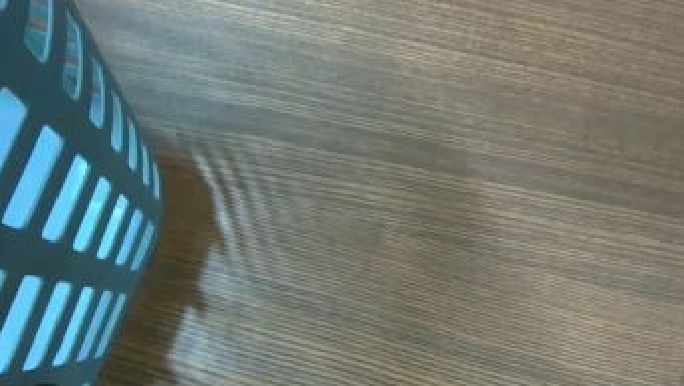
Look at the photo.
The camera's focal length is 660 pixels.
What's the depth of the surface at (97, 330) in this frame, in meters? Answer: Around 0.277 m.
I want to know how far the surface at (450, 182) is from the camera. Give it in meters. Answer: Around 0.331 m.
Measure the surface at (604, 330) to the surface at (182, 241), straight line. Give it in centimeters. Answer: Around 21.1 cm.
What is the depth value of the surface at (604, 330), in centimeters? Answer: Around 31.0 cm.
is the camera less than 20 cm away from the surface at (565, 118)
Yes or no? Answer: No.
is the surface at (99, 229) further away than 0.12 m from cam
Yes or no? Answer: Yes.
